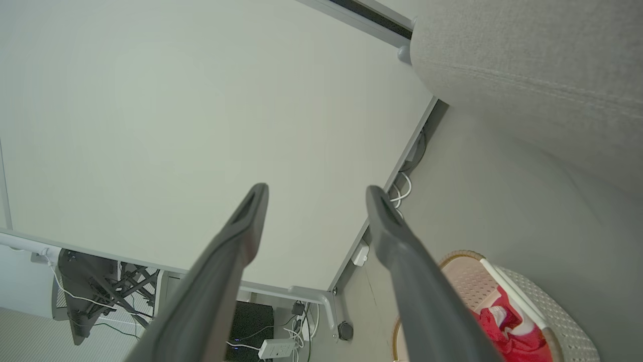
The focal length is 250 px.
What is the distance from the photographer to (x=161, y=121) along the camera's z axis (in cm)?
67.6

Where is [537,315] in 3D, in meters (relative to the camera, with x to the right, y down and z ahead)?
(0.261, 0.164, 0.279)

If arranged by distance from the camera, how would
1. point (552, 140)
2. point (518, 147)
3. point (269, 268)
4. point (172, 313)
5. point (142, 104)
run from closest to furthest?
point (172, 313) < point (552, 140) < point (518, 147) < point (142, 104) < point (269, 268)

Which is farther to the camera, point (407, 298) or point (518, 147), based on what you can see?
point (518, 147)

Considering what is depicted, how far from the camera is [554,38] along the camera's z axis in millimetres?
163

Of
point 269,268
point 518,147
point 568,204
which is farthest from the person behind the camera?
point 269,268

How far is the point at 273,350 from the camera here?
1.290m

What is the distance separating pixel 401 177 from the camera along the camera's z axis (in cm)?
91.4

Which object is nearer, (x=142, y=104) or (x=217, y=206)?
(x=142, y=104)

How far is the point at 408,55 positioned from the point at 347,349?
3.431ft

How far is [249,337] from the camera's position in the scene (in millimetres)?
1879

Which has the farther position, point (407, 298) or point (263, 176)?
point (263, 176)

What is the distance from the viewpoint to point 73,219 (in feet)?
2.542

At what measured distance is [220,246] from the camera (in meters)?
0.075

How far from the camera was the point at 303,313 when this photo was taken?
1.404 metres

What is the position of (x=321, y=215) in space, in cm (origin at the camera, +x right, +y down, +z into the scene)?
(0.4, 13.1, 88.6)

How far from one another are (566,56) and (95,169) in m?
1.010

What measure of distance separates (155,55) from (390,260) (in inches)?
30.07

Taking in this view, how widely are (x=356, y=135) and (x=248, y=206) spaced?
70.6 centimetres

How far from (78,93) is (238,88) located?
1.375 feet

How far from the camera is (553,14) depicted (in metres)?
0.163

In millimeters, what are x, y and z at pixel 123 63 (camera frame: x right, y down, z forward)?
(-500, -296, 600)

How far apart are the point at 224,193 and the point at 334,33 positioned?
0.575 m
